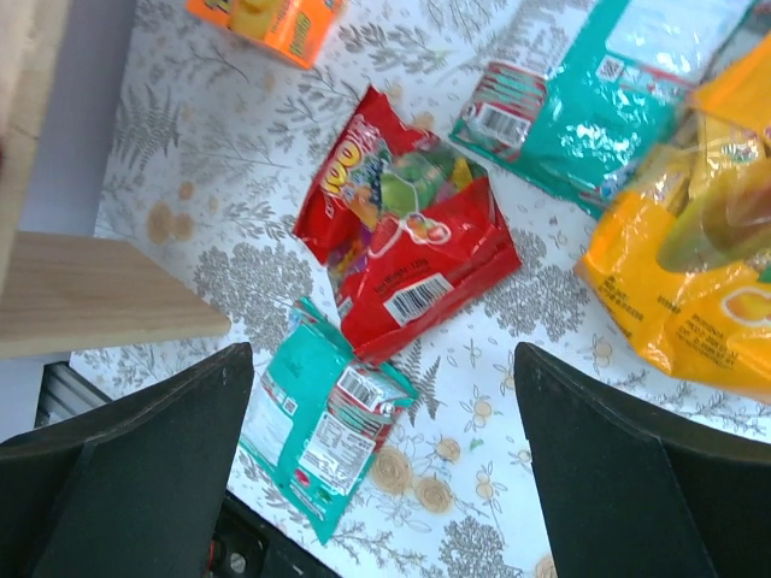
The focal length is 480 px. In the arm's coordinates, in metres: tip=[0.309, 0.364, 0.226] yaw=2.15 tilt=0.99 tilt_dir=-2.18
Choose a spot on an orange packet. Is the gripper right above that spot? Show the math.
Orange packet: pixel (293, 27)
Spot straight below the gripper: (533, 325)
Gap right in the picture ≈ -0.179 m
Gap up in the picture ≈ 0.242 m
Picture right, in the arm's axes = (cos(yaw), sin(yaw)) = (cos(2.15), sin(2.15)) = (-0.547, 0.837)
Picture up, in the arm's axes = (-sin(yaw), cos(yaw)) = (-0.837, -0.547)
Move = gap right · picture right + gap up · picture up = -0.179 · (-0.547, 0.837) + 0.242 · (-0.837, -0.547) = (-0.105, -0.282) m
Target = tip + move = (0.309, 0.364) + (-0.105, -0.282) = (0.204, 0.082) m
Distance to move = √((-0.105)² + (-0.282)²) = 0.301 m
Lined up (within 0.02 m)? 0.301 ≥ 0.02, so no
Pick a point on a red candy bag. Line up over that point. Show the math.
Red candy bag: pixel (402, 222)
Spot straight below the gripper: (533, 325)
Gap right in the picture ≈ -0.062 m
Gap up in the picture ≈ 0.067 m
Picture right, in the arm's axes = (cos(yaw), sin(yaw)) = (cos(2.15), sin(2.15)) = (-0.547, 0.837)
Picture up, in the arm's axes = (-sin(yaw), cos(yaw)) = (-0.837, -0.547)
Move = gap right · picture right + gap up · picture up = -0.062 · (-0.547, 0.837) + 0.067 · (-0.837, -0.547) = (-0.022, -0.089) m
Target = tip + move = (0.309, 0.364) + (-0.022, -0.089) = (0.287, 0.275) m
Distance to move = √((-0.022)² + (-0.089)²) = 0.092 m
Lined up before the move (within 0.02 m)? 0.092 ≥ 0.02, so no
